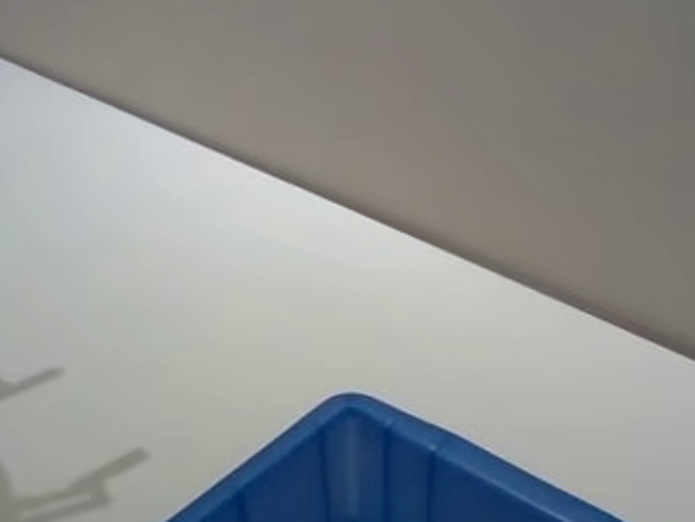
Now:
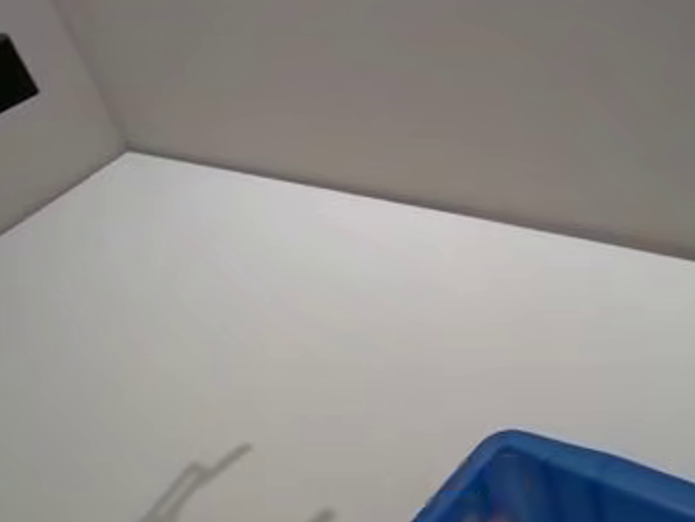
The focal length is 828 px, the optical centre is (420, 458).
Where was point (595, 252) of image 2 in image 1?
[448, 260]
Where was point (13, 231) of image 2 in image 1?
out of view
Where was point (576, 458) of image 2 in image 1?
[419, 430]
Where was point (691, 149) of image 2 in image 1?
[556, 183]
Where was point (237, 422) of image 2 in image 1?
[50, 343]
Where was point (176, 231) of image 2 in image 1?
[9, 135]
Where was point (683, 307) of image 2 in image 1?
[521, 326]
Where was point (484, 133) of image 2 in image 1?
[364, 119]
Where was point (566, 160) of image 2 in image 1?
[438, 165]
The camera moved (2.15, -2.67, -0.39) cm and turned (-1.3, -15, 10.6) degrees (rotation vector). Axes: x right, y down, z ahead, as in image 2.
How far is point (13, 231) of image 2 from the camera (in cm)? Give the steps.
In image 1: out of view, so can't triangulate
Depth ≈ 86.3 cm
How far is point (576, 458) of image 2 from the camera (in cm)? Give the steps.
In image 1: (419, 430)
Lens distortion: small
Corrected for the turn = (419, 430) rotated by (1.3, 15, -10.6) degrees = (632, 390)
Disparity in y = 390 − 458 = -68 px
Pixels from centre = 390 − 458 = -68 px
Depth = (focal length × move down − pixels from centre × move ahead) ÷ disparity = (828 × (-2.67) − (-68) × (-0.39)) ÷ (-68) = (-2210.76 − 26.52) ÷ (-68) = -2237.28 ÷ (-68) = 32.9 cm
